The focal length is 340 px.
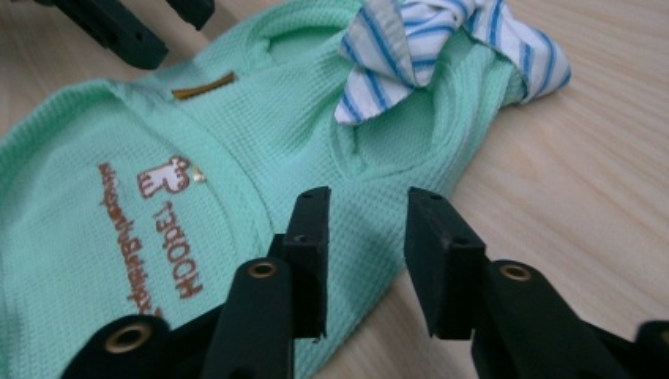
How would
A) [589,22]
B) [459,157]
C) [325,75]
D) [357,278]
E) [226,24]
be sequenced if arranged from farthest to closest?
[226,24], [589,22], [325,75], [459,157], [357,278]

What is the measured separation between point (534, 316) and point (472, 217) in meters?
0.083

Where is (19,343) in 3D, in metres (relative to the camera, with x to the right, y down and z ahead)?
(-0.118, 0.058, 0.128)

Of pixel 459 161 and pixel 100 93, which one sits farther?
pixel 100 93

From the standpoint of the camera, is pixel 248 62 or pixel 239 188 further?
pixel 248 62

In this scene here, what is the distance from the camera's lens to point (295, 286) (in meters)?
0.072

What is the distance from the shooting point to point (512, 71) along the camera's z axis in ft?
0.470

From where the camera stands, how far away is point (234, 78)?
0.178 m

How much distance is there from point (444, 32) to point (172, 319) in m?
0.152

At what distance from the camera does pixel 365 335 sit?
0.385 ft

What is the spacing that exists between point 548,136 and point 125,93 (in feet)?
0.658

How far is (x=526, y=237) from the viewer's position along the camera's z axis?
128mm

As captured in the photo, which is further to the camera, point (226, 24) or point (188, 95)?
point (226, 24)

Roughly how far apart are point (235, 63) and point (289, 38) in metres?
0.034

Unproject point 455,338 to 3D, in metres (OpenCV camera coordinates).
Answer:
(0.026, 0.032, 0.074)

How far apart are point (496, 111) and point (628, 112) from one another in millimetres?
63

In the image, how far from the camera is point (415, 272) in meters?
0.087

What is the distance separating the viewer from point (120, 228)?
0.489 ft

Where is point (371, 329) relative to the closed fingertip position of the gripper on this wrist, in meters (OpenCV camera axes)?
(0.004, 0.042, 0.006)

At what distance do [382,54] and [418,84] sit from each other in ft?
0.062

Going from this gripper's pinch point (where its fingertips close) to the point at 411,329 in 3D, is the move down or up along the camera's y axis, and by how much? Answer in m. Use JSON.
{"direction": "down", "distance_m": 0.041}

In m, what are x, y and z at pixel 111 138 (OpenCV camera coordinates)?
(-0.112, -0.026, 0.172)

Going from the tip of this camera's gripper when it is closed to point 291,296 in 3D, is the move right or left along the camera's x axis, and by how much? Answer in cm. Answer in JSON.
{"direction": "left", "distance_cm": 1.6}

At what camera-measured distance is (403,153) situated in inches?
5.50

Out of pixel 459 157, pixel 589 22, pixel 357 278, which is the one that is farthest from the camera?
pixel 589 22

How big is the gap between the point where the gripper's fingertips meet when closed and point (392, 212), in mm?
10

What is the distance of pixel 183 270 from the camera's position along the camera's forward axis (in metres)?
0.136
